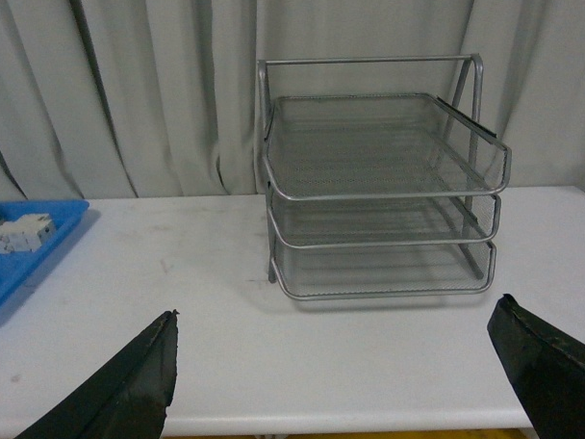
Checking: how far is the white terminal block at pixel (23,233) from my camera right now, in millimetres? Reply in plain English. In this image, the depth of the white terminal block at pixel (23,233) is roughly 569 millimetres.
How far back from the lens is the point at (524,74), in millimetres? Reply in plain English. The point at (524,74) has a depth from the camera of 631 millimetres.
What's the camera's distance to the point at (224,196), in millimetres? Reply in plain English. From the lens, the point at (224,196) is about 737 millimetres away.
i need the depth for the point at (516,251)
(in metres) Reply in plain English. The point at (516,251) appears at a camera distance of 0.571 metres.
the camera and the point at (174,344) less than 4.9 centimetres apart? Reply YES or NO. NO
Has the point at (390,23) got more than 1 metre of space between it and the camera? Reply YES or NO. NO
